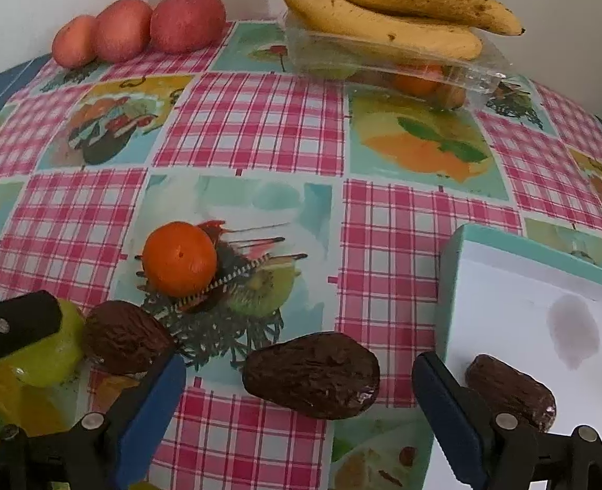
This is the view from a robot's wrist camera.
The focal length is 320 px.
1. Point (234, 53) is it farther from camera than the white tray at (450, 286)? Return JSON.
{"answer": true}
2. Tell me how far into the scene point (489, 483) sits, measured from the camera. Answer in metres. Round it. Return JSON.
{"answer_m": 0.05}
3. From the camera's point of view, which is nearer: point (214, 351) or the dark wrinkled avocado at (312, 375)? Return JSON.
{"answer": "dark wrinkled avocado at (312, 375)"}
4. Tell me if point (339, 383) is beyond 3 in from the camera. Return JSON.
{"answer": true}
